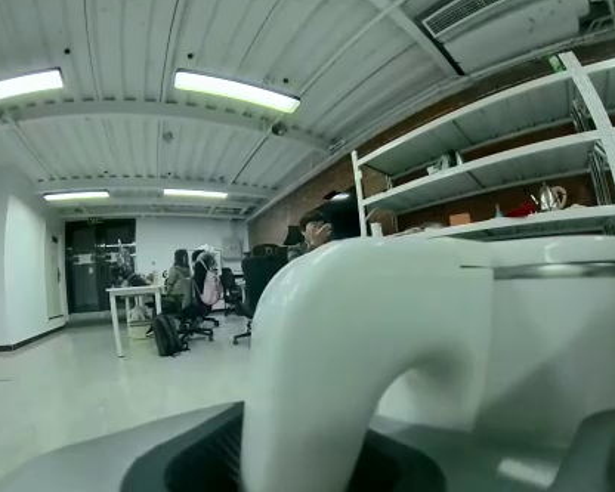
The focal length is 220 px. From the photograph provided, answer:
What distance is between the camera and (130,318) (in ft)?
8.18

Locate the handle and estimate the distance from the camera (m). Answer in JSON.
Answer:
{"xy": [334, 371], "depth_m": 0.069}

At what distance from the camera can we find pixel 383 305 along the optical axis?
3.08 inches

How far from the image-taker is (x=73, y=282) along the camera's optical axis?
3.12 metres

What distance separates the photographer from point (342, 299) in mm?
76

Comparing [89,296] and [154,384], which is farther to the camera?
[89,296]

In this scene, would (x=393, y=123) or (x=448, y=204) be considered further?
(x=393, y=123)

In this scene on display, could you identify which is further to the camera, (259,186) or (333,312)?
(259,186)

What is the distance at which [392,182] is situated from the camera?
8.408 feet

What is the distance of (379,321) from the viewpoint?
7.7cm

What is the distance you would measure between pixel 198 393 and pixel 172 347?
965 millimetres

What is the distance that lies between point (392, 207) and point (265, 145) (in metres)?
2.23

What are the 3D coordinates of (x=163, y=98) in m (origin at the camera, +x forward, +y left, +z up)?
(2.061, 1.515, 1.738)

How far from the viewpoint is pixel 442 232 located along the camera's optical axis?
153.6cm

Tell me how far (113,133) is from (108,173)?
47.11 inches

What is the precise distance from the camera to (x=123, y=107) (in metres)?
1.85

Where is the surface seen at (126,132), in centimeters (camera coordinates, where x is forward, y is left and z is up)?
(236.3, 231.0, 165.2)

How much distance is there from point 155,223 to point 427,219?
4709mm
